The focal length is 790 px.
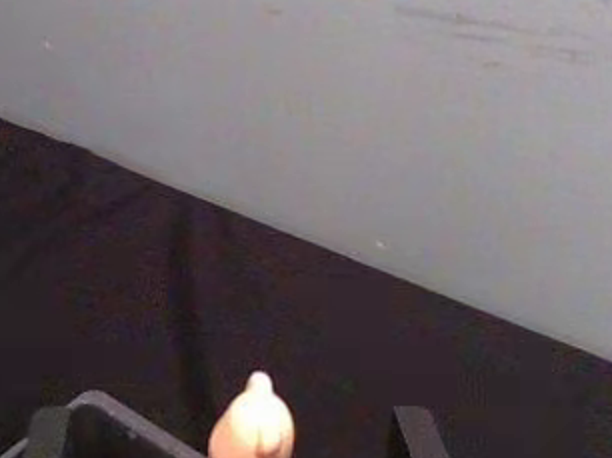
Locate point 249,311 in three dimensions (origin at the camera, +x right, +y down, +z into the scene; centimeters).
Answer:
(-3.2, 4.5, 44.1)

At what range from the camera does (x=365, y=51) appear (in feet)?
1.44

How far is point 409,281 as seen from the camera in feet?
1.57

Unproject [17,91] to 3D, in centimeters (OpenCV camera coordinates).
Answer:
(-23.4, -11.2, 61.0)

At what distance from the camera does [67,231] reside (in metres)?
0.49

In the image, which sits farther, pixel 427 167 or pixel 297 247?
pixel 297 247

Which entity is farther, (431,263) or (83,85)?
(83,85)

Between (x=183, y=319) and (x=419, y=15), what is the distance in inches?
8.04

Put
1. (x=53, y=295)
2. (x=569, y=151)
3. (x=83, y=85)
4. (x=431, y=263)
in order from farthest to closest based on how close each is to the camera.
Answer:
1. (x=83, y=85)
2. (x=431, y=263)
3. (x=53, y=295)
4. (x=569, y=151)

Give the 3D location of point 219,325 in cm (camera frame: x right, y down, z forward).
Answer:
(-4.8, 5.2, 42.9)

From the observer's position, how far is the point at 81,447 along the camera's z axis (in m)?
0.21

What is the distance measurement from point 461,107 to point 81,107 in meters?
0.29

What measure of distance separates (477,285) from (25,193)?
30.0cm

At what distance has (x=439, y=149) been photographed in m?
0.44

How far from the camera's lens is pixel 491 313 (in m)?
0.47

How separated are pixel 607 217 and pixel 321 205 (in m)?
0.17

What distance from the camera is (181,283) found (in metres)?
0.46

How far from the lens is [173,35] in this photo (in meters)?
0.50

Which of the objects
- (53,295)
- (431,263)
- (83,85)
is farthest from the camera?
(83,85)

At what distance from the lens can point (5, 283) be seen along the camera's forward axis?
1.449 ft

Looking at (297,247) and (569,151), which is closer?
(569,151)

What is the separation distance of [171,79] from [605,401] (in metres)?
0.32

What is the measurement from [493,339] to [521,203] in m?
0.07
